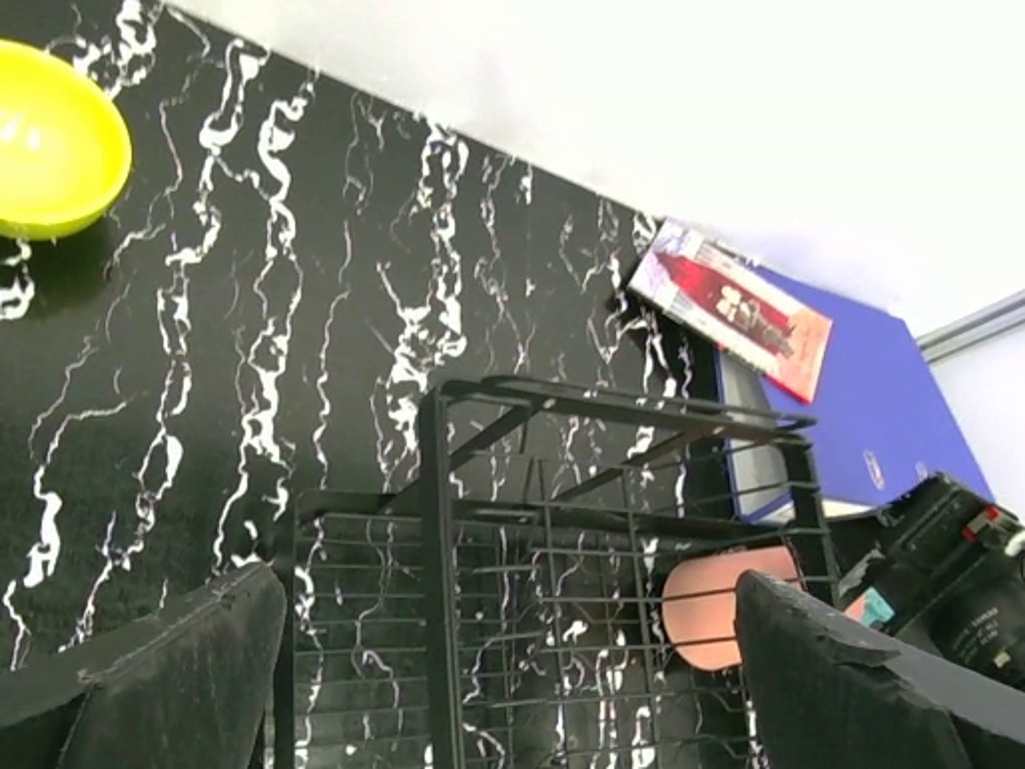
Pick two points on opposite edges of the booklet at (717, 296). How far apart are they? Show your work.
Real span ≈ 19.7 cm
Edge pixels: (649, 252), (822, 365)
Span in pixels = sqrt((822 - 649)^2 + (365 - 252)^2) = 207 px
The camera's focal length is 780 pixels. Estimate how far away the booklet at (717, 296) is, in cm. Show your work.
Depth = focal length * real span / span in pixels = 780 * 19.7 / 207 = 74.2 cm
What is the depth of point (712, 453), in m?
0.699
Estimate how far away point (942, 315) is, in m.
0.929
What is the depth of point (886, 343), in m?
0.867
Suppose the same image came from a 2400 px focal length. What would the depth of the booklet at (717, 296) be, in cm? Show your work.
Depth = focal length * real span / span in pixels = 2400 * 19.7 / 207 = 228.4 cm
